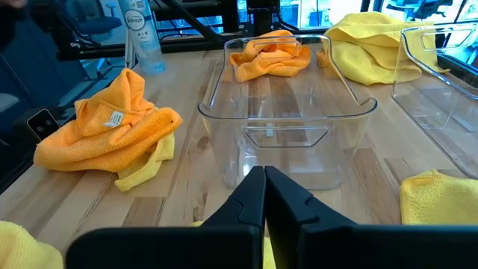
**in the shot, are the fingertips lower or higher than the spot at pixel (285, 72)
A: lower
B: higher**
A

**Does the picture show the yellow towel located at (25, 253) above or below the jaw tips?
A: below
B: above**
A

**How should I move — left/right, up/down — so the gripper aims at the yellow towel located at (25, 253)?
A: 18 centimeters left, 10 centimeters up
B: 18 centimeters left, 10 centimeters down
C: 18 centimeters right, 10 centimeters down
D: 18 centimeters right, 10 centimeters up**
B

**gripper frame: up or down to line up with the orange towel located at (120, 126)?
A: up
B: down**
B

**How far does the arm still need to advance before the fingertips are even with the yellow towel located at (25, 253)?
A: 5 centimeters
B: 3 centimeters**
A

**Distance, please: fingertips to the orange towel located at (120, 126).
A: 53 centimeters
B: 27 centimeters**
B

